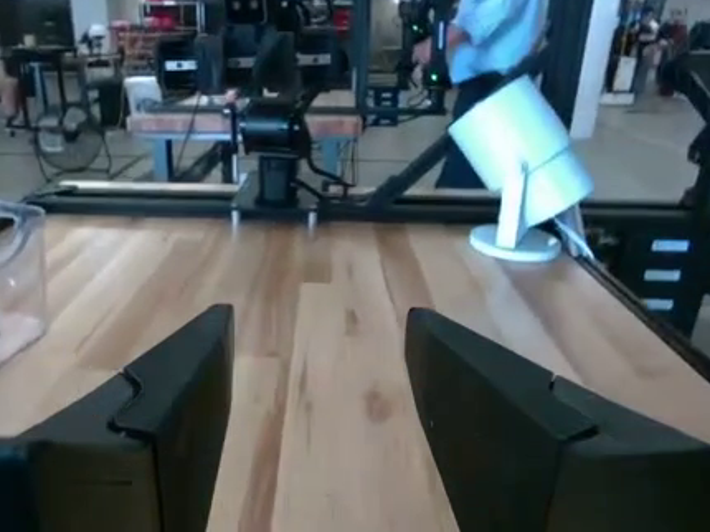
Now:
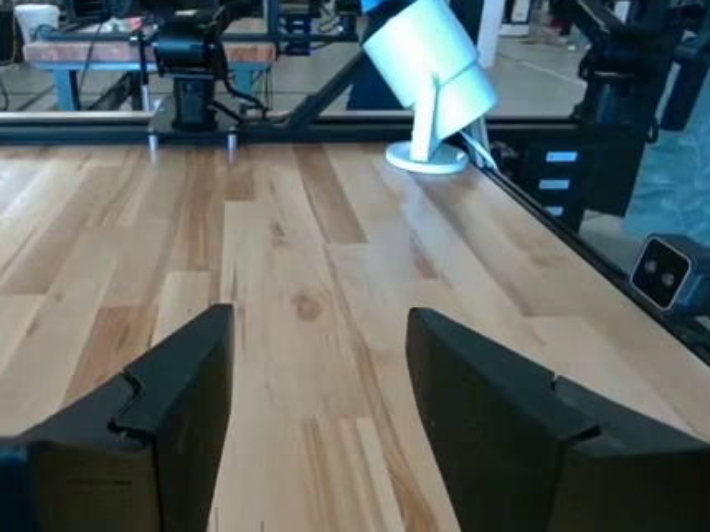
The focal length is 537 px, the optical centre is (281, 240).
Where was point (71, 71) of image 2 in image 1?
[168, 140]
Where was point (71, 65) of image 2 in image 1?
[168, 134]
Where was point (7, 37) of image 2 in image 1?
[115, 105]
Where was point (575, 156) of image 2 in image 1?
[686, 245]
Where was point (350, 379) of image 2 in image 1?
[420, 496]
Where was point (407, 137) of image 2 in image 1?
[493, 221]
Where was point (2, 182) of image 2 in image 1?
[92, 252]
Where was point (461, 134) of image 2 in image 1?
[553, 220]
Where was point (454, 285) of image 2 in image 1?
hidden
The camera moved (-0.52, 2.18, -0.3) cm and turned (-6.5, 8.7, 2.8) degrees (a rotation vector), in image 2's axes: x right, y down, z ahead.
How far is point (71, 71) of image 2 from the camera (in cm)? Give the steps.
In image 1: (168, 140)
Lens distortion: small
With the camera's turn undone = (168, 140) rotated by (6.5, -8.7, -2.8) degrees = (68, 77)
Shift in y = 77 - 71 = 6 px, too small to triangulate
Depth by eye ≈ 173.1 cm
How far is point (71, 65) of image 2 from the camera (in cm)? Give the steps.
In image 1: (168, 134)
Lens distortion: small
With the camera's turn undone = (168, 134) rotated by (6.5, -8.7, -2.8) degrees = (67, 71)
Shift in y = 71 - 65 = 6 px, too small to triangulate
Depth by eye ≈ 168.1 cm
